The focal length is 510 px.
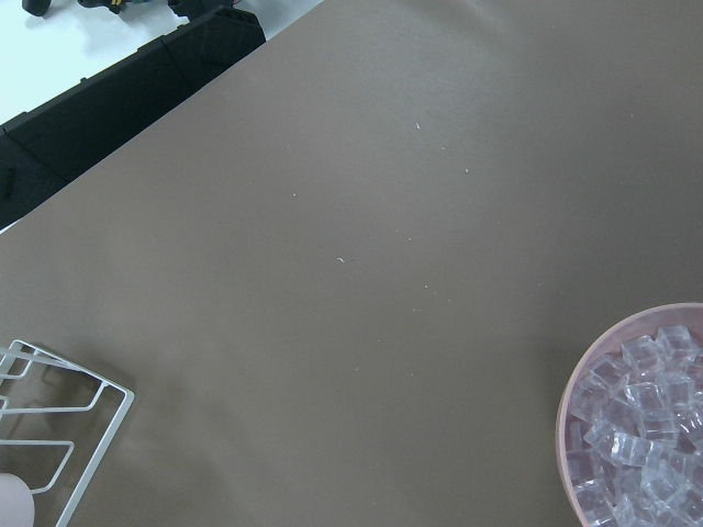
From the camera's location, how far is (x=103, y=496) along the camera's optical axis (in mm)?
438

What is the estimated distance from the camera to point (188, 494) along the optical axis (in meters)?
0.43

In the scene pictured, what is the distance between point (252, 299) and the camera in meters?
0.48

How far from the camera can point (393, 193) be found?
50.6cm

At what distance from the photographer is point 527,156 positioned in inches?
19.92

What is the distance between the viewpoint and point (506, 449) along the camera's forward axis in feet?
1.38

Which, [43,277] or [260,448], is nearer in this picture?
[260,448]

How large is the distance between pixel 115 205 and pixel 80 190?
47 millimetres

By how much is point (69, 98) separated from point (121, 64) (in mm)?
63

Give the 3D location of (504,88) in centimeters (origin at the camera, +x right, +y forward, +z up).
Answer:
(15.9, 53.4, 18.6)

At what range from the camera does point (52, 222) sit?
1.745ft

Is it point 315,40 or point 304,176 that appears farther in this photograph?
point 315,40

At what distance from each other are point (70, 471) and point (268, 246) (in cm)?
26.4

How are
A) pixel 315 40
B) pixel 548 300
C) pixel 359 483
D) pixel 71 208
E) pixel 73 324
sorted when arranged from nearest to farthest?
pixel 359 483 < pixel 548 300 < pixel 73 324 < pixel 71 208 < pixel 315 40

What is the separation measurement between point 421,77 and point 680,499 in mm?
441

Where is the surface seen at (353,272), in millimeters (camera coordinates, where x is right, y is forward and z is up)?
(1, 483, -6)

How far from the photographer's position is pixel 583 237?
474 mm

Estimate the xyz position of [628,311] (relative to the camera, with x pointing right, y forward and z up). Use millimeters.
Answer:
(243, 449, -39)

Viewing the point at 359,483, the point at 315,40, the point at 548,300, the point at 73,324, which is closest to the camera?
the point at 359,483

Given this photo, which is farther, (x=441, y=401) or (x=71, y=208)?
(x=71, y=208)

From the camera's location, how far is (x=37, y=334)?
1.614ft

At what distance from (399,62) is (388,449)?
1.309 ft

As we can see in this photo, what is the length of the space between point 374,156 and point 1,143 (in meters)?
0.38
